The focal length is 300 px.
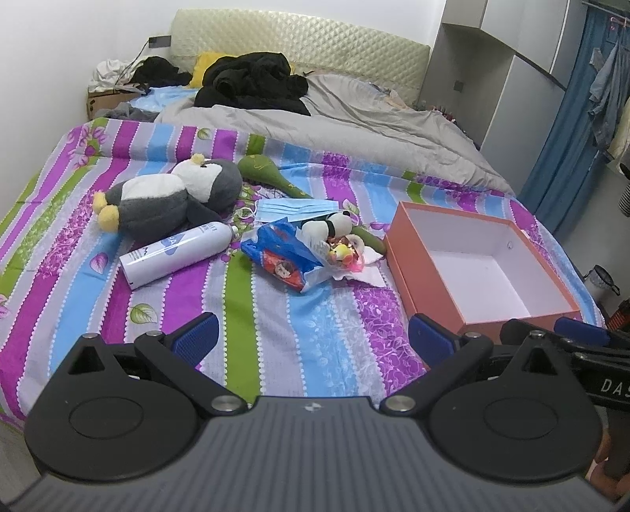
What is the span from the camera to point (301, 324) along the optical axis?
1.503ft

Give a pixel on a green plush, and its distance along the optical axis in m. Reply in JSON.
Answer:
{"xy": [265, 169], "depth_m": 0.743}

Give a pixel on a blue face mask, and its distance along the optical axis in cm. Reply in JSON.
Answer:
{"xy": [295, 208], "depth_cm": 65.4}

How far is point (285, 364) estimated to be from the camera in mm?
396

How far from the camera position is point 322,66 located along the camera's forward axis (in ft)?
5.84

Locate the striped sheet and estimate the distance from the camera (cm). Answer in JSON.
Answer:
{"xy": [275, 315], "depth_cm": 45.5}

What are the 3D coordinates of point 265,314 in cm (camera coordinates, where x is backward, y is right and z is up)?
(-44.9, -7.6, -10.4)

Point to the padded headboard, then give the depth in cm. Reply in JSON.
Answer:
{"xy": [295, 43], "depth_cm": 166.4}

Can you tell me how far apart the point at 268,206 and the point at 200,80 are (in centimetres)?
140.1

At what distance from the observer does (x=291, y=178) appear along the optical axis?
0.78m

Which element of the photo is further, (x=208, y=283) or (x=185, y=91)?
(x=185, y=91)

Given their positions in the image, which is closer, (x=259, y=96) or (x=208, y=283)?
(x=208, y=283)

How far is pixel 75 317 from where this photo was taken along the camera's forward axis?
1.138 feet

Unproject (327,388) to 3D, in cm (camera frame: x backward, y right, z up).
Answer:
(-37.6, 1.8, -19.4)

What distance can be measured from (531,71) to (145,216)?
247.2 centimetres

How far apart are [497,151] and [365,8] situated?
1477 mm

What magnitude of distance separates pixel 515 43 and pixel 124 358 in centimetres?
236.8

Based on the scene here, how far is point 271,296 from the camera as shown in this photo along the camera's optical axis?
1.604 feet

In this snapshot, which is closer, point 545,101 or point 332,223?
point 332,223

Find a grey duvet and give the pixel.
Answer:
(335, 117)

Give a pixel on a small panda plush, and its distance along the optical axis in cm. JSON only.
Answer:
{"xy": [326, 226], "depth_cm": 58.5}

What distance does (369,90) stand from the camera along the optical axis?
124.7cm

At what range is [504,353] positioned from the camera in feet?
0.26
